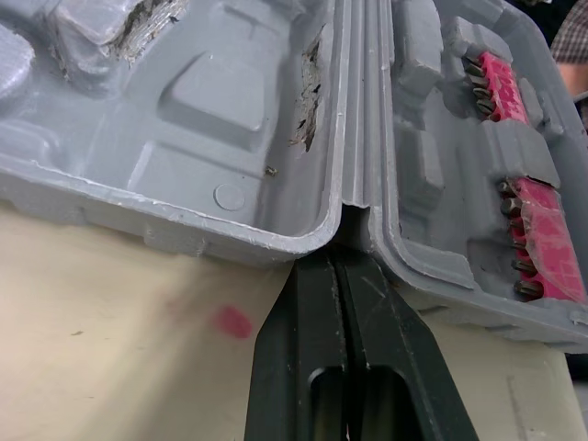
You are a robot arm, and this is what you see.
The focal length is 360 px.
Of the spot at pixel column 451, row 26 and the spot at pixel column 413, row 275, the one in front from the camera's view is the spot at pixel column 413, row 275.
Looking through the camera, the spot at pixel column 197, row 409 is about 77 millimeters away.
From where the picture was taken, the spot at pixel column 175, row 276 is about 89 millimeters away.
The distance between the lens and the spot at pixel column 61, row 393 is 70 millimeters.
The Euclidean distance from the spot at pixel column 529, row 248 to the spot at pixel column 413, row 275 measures 53 millimeters.
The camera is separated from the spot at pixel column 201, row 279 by 91 millimeters.
